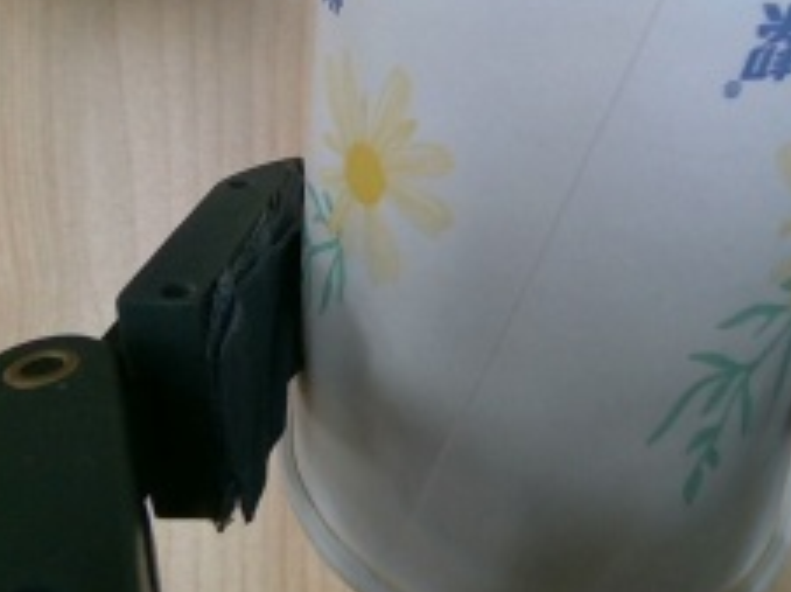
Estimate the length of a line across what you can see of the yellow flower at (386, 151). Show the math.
Physical span ≈ 2.0 cm
Endpoints: (386, 78), (386, 281)
Span in pixels = 281 − 78 = 203 px
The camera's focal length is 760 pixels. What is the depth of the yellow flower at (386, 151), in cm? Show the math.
Depth = focal length × physical span / span in pixels = 760 × 2.0 / 203 = 7.5 cm
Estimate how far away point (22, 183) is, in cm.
19.4
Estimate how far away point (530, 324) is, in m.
0.07
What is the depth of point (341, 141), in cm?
7.5
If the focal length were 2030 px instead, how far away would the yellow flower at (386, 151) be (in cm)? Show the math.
Depth = focal length × physical span / span in pixels = 2030 × 2.0 / 203 = 20.0 cm
